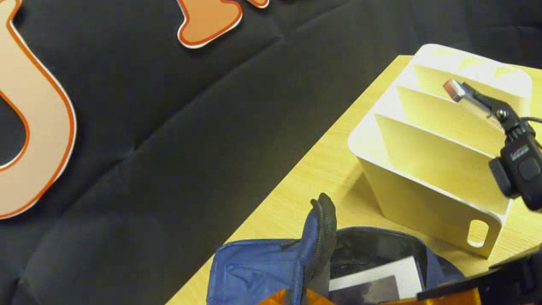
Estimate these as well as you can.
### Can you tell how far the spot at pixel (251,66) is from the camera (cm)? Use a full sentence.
The z-distance from the camera to the spot at pixel (251,66) is 46.4 centimeters.

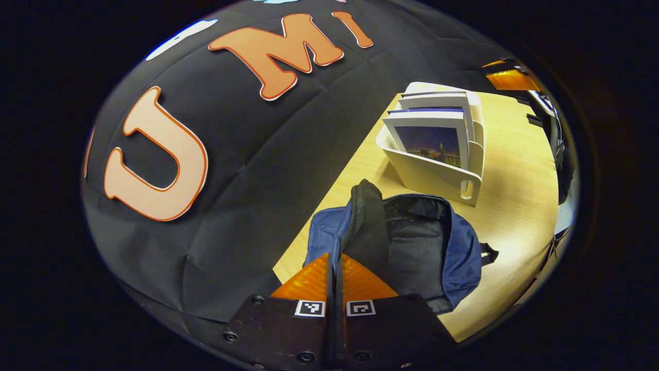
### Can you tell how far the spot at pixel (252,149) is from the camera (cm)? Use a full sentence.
The z-distance from the camera to the spot at pixel (252,149) is 35.5 centimeters.

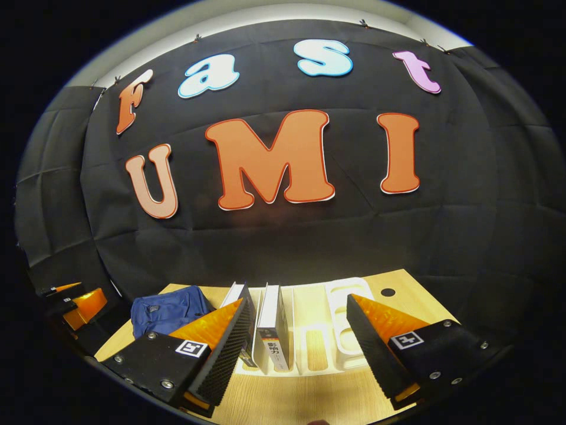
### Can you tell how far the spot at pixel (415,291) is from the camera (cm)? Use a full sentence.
The z-distance from the camera to the spot at pixel (415,291) is 51.4 centimeters.

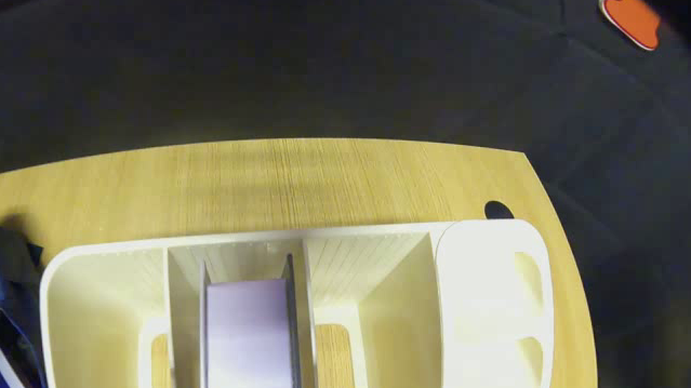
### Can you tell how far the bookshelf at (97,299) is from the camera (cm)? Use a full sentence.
The z-distance from the camera to the bookshelf at (97,299) is 20.0 centimeters.

